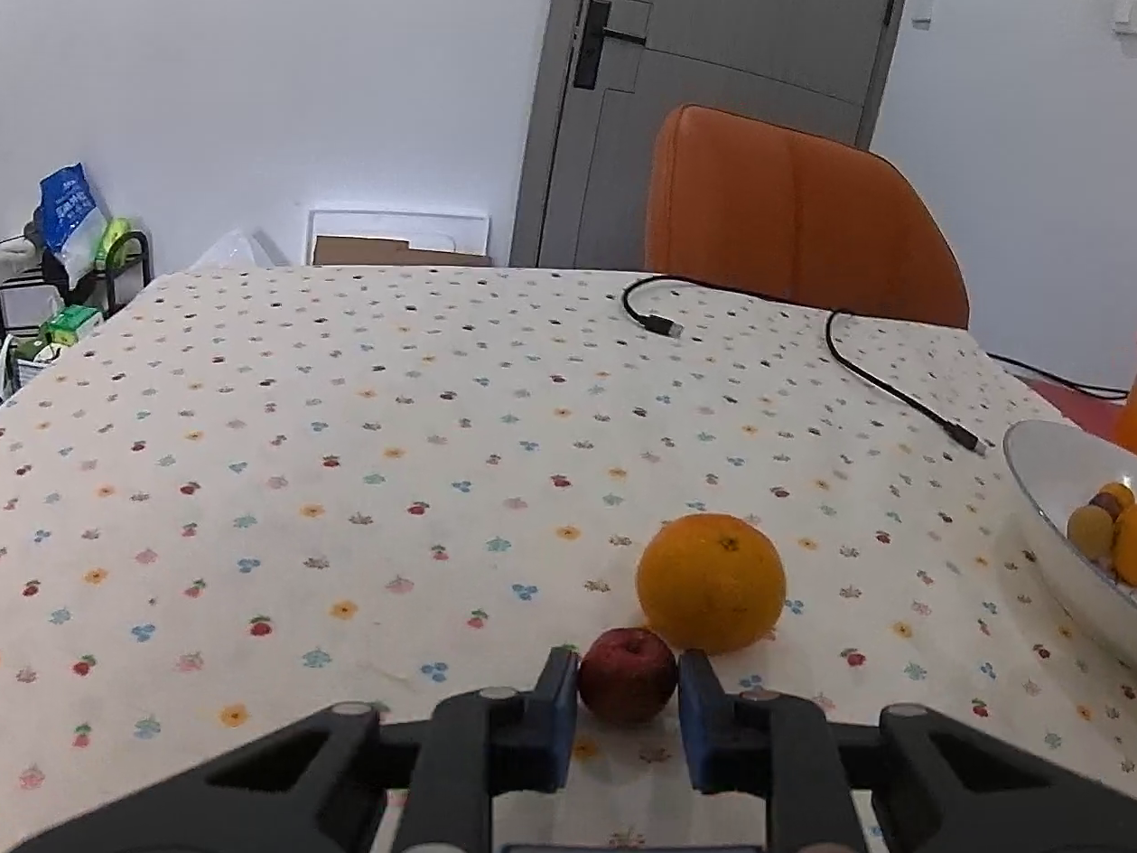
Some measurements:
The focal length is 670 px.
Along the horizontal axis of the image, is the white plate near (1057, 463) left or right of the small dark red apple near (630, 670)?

Right.

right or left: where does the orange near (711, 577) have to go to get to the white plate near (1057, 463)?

Right.

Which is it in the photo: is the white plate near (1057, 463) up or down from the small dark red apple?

Up.

